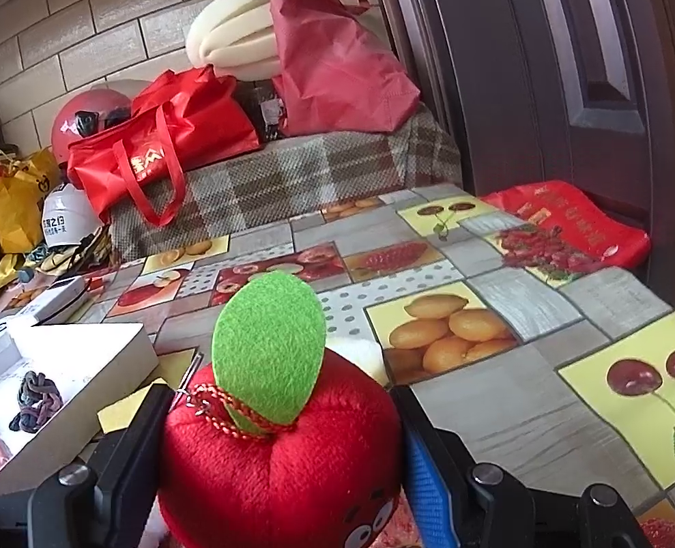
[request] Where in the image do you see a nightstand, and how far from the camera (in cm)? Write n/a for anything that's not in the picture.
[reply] n/a
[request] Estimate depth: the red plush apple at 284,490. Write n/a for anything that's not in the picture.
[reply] about 7.8 centimetres
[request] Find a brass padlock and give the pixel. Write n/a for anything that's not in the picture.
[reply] n/a
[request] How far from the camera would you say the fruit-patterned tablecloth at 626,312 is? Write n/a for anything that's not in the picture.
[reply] about 26.6 centimetres
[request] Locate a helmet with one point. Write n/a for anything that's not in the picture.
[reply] 93,114
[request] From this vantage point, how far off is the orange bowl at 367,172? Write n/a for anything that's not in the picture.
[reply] n/a
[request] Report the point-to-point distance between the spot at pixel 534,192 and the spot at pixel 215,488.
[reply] about 82.0 centimetres
